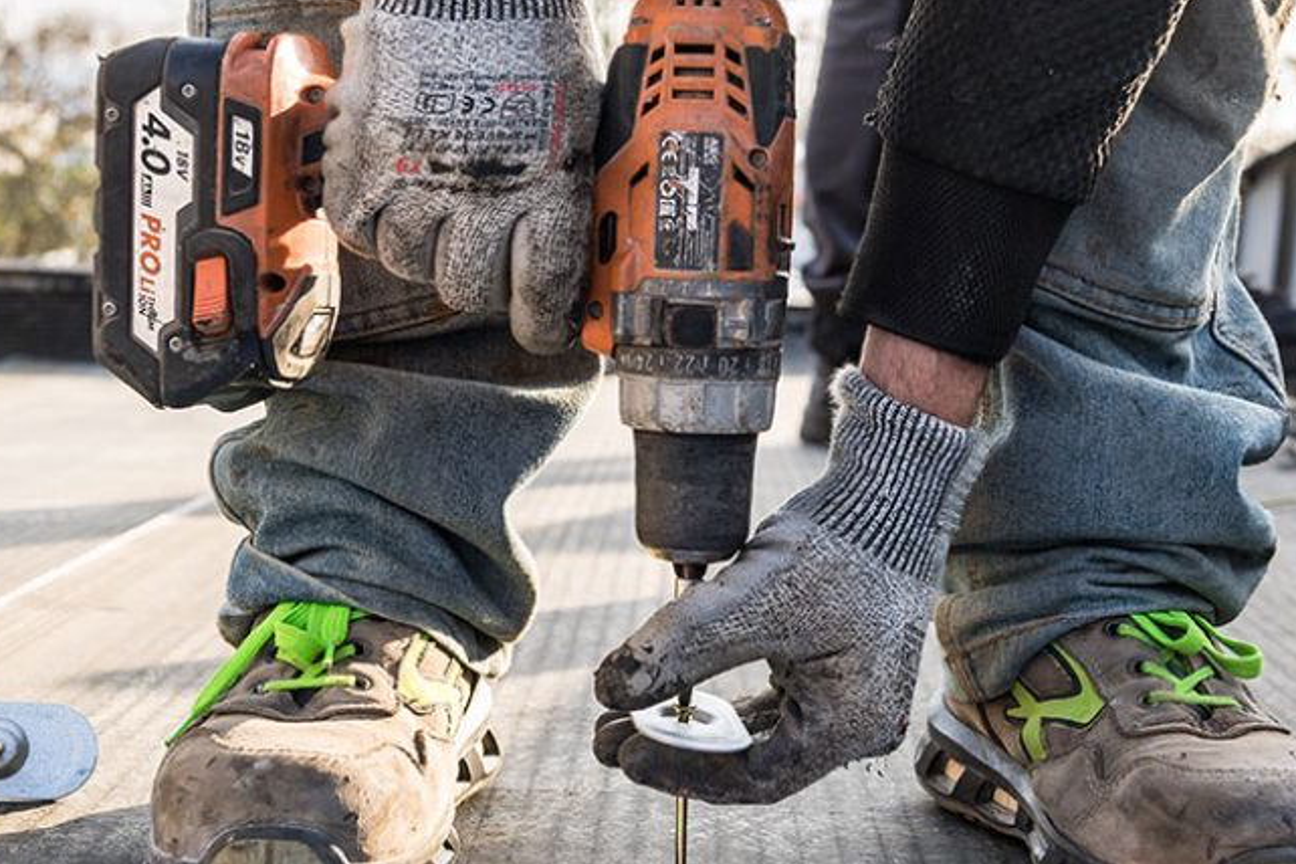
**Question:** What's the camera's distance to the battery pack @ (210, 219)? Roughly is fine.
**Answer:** about 0.93 m

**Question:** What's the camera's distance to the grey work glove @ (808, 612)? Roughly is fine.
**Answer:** about 0.84 m

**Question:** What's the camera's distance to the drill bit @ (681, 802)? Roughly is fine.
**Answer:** about 0.88 m

